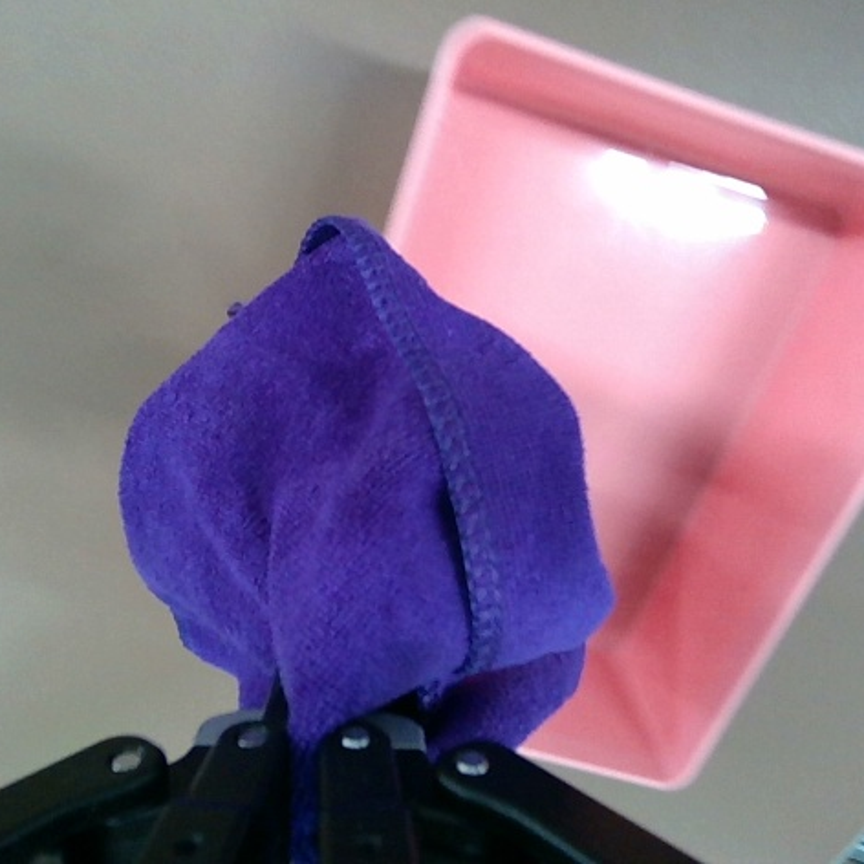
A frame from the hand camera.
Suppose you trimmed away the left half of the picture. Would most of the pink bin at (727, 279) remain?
Yes.
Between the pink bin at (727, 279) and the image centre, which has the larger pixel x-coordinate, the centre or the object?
The object.
